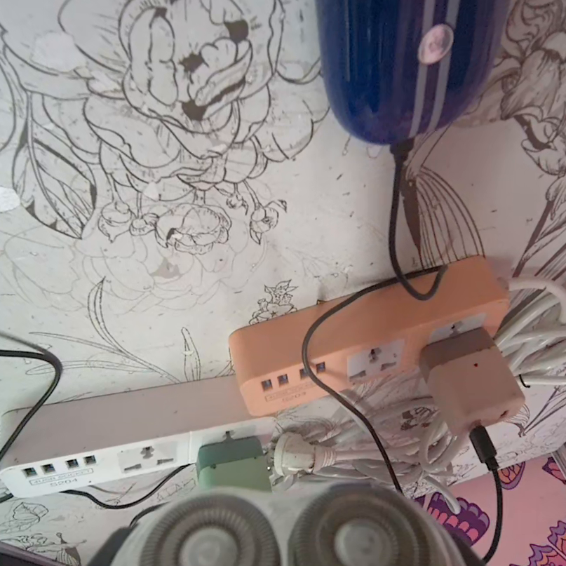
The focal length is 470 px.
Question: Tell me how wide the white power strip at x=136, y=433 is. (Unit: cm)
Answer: Just about 5.2 cm.

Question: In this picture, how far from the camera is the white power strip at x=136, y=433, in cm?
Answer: Somewhere near 27.2 cm.

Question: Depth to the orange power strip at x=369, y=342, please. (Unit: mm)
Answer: About 258 mm from the camera.

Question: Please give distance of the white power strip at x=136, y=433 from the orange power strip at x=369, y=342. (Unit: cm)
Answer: I'd say 14.2 cm.

